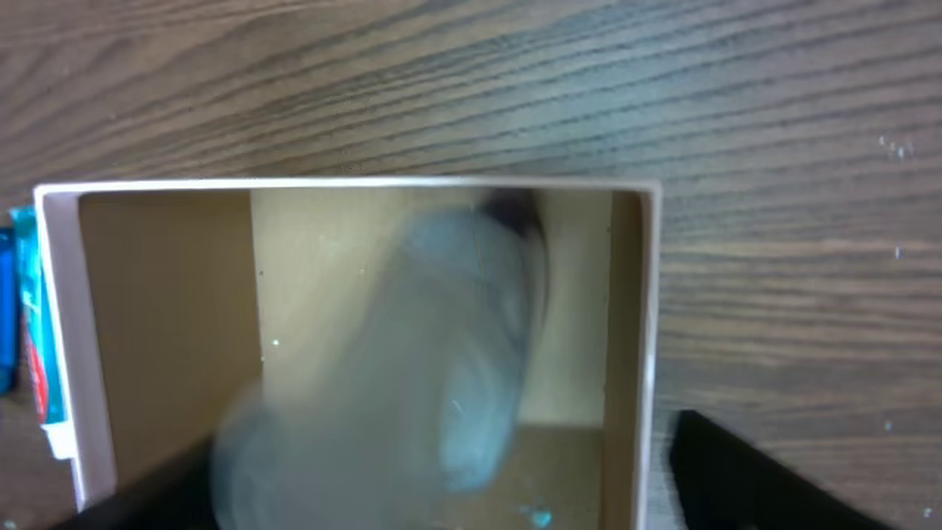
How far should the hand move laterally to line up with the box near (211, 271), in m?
left by 0.12 m

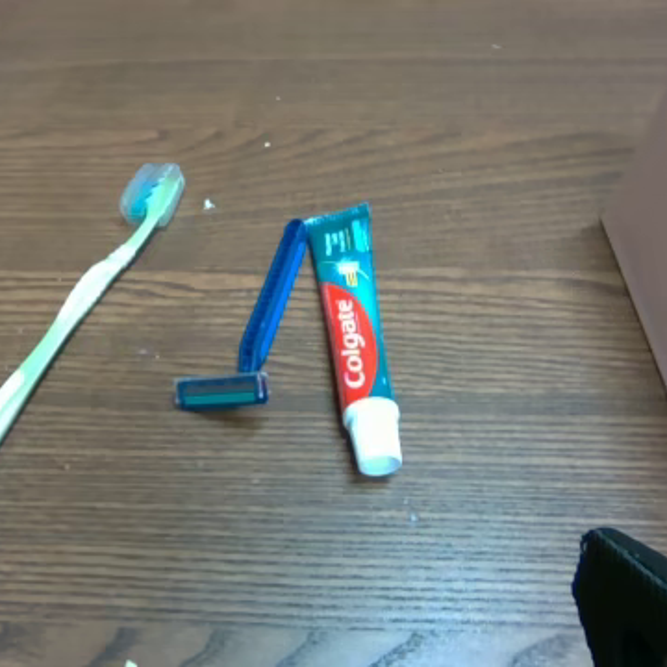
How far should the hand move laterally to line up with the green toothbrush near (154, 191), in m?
left by 0.07 m

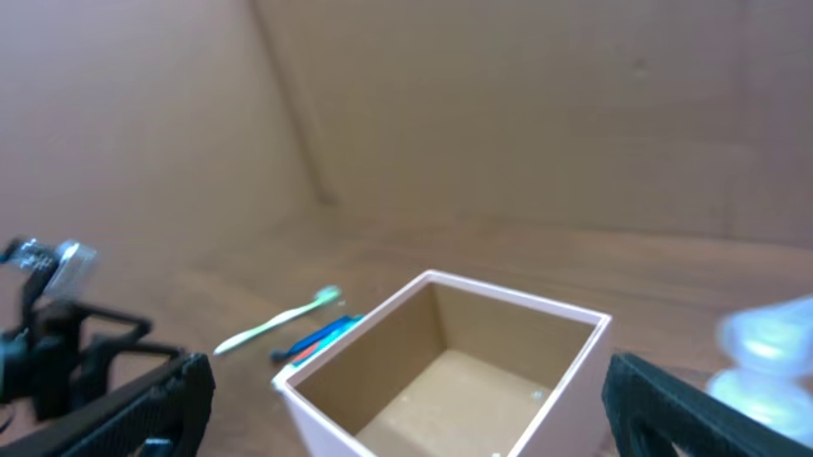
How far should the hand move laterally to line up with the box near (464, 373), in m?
right by 0.06 m

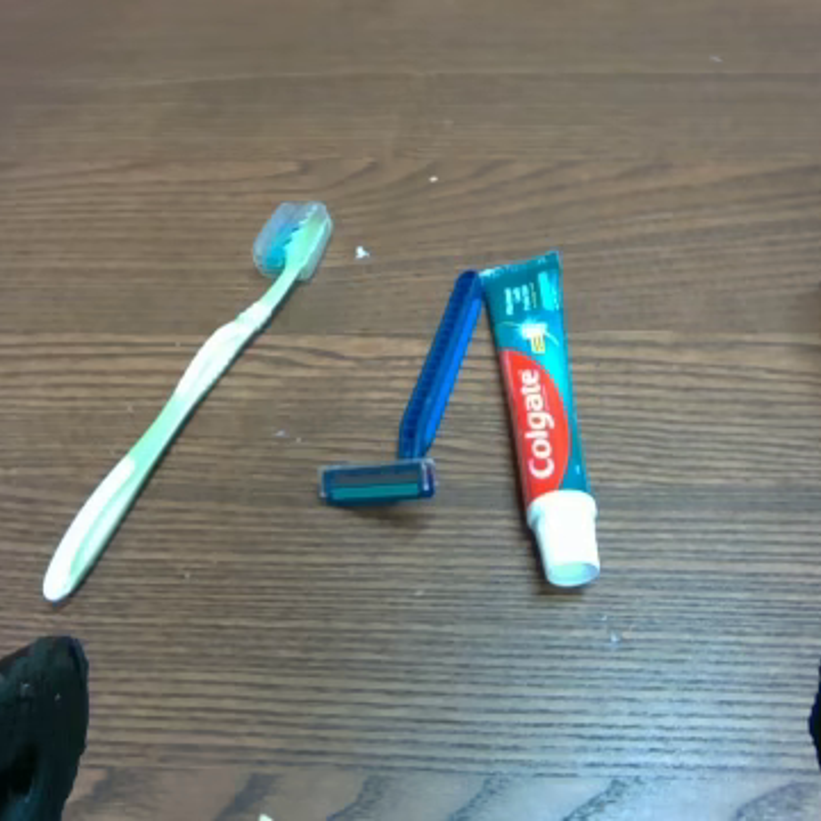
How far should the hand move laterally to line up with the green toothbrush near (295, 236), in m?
left by 0.07 m

